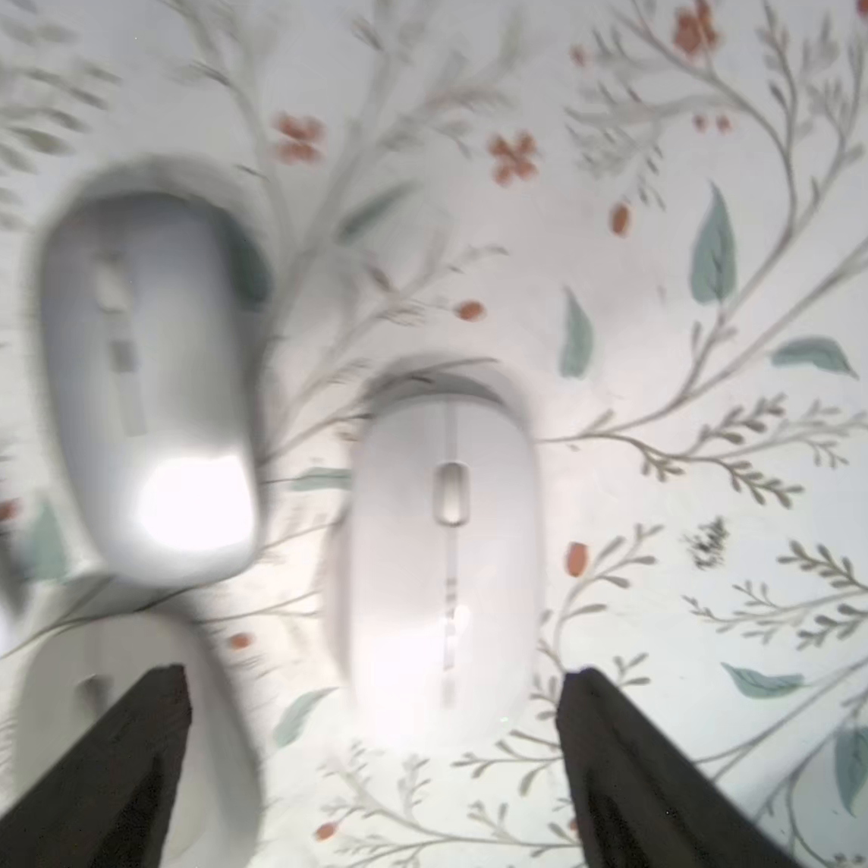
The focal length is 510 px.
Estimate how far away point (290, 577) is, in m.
0.169
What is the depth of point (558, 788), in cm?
18.3
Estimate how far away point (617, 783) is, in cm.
7.5
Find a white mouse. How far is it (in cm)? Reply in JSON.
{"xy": [442, 581], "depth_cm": 14.5}
